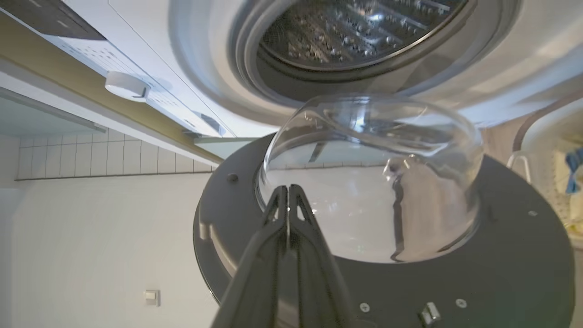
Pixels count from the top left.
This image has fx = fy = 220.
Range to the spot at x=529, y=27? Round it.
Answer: about 8 inches
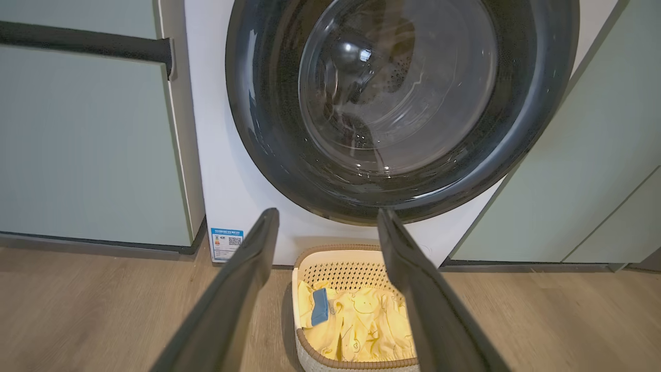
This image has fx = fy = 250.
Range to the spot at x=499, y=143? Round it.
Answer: about 16 inches
